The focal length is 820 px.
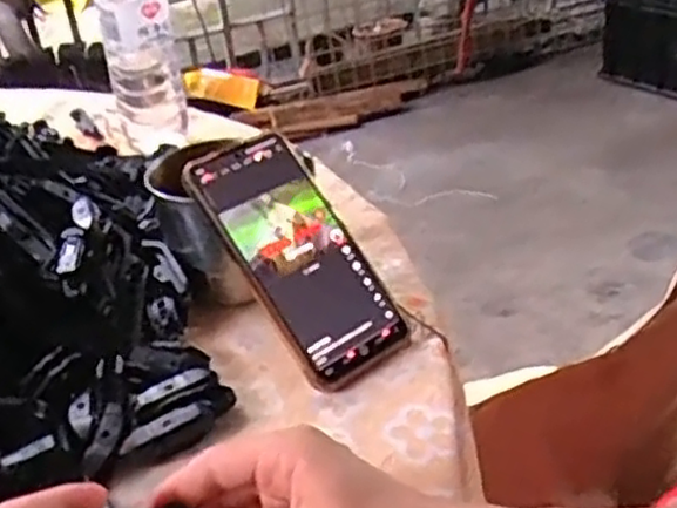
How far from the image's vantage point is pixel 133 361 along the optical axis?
0.512 meters

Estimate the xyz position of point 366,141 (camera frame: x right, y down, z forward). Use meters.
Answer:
(0.084, -0.342, 2.512)

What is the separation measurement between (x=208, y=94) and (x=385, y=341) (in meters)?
2.025

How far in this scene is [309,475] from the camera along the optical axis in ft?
1.157

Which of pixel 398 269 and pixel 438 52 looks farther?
pixel 438 52

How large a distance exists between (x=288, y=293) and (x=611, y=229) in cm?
168.9

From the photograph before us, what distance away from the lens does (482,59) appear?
2783 mm

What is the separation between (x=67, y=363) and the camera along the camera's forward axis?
19.38 inches

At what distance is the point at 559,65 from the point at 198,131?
2.212 meters

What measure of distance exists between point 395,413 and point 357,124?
211.3 cm

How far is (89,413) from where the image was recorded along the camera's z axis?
1.549ft

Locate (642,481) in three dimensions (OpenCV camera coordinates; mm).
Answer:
(416, 313, 1151)

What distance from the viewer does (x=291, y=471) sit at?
1.161ft

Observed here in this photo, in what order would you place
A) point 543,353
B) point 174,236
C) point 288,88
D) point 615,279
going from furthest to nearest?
point 288,88
point 615,279
point 543,353
point 174,236

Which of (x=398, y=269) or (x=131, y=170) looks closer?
(x=398, y=269)

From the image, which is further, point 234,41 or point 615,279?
point 234,41

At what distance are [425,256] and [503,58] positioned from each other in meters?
1.221

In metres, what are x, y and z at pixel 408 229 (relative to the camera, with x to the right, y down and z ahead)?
(0.164, -0.058, 1.948)

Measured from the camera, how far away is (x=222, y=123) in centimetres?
86.2

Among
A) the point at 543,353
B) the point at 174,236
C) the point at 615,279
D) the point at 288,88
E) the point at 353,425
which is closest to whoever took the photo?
the point at 353,425

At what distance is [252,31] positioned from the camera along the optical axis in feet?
8.499

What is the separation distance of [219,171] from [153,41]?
0.950ft

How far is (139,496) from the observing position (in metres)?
0.440
